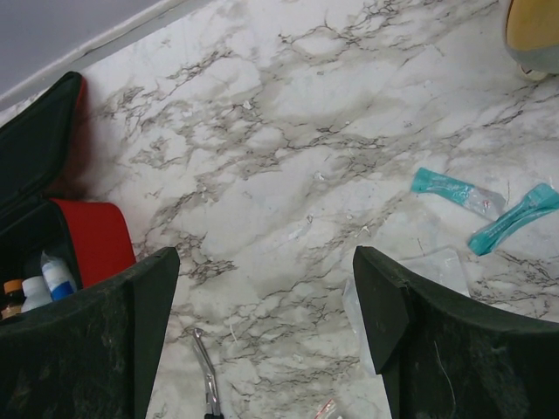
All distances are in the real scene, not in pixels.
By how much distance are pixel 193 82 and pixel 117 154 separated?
0.508ft

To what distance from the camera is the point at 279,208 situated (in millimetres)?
371

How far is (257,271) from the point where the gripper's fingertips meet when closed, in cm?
23.6

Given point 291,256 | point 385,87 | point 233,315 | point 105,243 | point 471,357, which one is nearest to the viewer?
point 471,357

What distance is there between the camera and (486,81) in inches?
11.50

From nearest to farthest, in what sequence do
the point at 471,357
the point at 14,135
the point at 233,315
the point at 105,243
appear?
the point at 471,357, the point at 233,315, the point at 105,243, the point at 14,135

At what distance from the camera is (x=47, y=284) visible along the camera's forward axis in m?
0.48

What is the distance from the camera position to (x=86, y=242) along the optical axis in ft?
1.33

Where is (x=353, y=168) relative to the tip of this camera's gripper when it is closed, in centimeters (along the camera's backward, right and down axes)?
(-18.9, 7.8, -6.1)

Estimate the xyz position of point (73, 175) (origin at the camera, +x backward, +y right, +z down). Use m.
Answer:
(-0.519, -0.316, -0.055)

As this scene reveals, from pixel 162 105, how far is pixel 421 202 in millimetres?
341

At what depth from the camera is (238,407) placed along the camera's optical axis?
1.256 ft

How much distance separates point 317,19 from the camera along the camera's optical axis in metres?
0.36

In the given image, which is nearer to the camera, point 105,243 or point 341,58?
point 341,58

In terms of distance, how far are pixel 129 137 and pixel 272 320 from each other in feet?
1.03

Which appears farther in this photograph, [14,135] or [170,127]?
[14,135]

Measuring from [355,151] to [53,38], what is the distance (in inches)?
19.14

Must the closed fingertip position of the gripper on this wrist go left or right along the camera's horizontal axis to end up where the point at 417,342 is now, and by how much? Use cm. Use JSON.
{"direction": "right", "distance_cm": 4.1}

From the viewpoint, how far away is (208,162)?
0.41 meters

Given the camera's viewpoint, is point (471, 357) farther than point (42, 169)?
No

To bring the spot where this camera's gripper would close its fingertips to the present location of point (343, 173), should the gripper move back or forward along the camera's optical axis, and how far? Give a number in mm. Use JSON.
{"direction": "forward", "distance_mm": 193}

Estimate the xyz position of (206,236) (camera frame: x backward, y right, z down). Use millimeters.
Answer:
(-410, -89, 30)

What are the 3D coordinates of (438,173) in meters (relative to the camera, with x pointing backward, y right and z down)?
(-0.306, 0.140, -0.034)

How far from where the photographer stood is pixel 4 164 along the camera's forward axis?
485 mm

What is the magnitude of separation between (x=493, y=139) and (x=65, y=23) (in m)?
0.56

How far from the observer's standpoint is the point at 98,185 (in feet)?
1.62

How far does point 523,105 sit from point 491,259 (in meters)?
0.13
